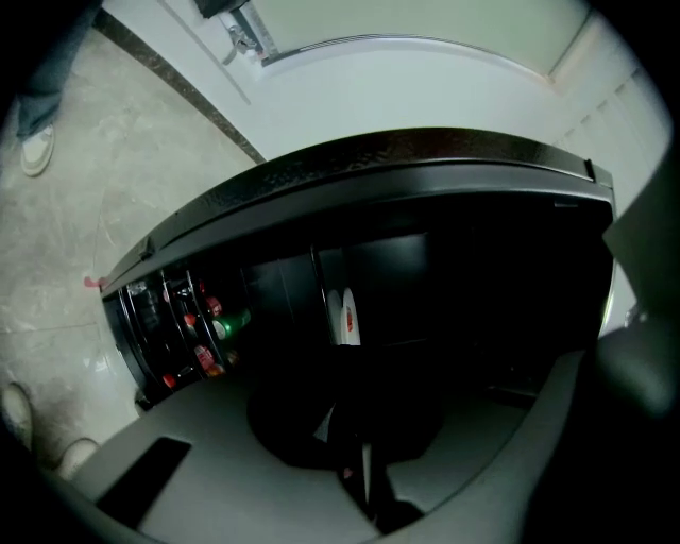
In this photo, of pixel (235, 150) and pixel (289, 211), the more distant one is pixel (235, 150).
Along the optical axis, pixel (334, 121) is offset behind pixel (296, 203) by 78.6 cm.
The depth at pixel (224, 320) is 35.1 cm.
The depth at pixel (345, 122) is 86.9 cm.
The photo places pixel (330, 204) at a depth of 6.4 cm.
